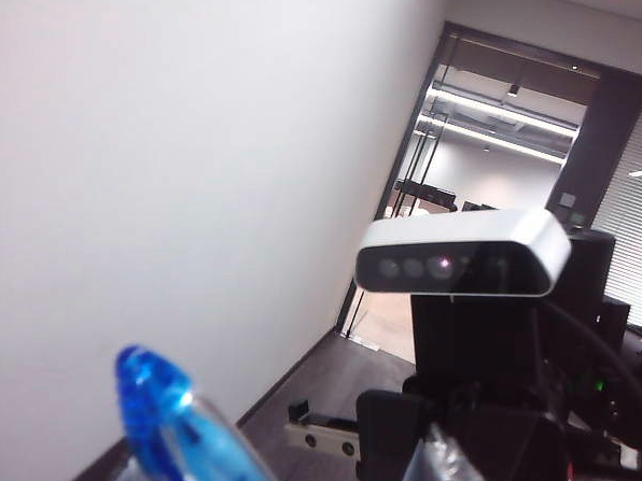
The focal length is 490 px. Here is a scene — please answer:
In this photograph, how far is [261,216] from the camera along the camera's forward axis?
1.410m

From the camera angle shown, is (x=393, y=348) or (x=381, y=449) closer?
(x=381, y=449)

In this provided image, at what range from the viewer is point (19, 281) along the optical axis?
0.721 metres

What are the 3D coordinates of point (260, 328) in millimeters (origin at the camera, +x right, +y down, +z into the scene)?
(-210, 306, 1693)

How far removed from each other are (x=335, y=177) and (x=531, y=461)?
1764mm

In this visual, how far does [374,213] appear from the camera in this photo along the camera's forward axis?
2773 mm

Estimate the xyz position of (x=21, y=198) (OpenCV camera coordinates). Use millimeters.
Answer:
(-407, -57, 680)

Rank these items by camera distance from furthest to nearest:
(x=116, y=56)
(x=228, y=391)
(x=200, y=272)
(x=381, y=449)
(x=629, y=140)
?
(x=629, y=140) → (x=228, y=391) → (x=200, y=272) → (x=116, y=56) → (x=381, y=449)

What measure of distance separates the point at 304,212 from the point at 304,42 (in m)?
0.587

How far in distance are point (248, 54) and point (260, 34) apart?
6.0 cm

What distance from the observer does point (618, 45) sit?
260.5cm

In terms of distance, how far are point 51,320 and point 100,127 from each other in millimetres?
320

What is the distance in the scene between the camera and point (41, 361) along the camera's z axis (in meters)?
0.813

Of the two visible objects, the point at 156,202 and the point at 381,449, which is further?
the point at 156,202

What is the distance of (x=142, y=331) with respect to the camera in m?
1.065

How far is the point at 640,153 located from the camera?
2.609 meters

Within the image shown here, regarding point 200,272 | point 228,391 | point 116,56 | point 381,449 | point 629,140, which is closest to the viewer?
point 381,449

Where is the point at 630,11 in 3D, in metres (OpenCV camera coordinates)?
(1.615, -1.198, 2.522)

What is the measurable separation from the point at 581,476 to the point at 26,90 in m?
0.714

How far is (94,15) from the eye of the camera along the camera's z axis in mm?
690

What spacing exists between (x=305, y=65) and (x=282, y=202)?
16.07 inches

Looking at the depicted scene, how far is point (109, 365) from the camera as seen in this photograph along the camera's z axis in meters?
0.991

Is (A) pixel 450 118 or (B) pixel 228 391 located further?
(A) pixel 450 118
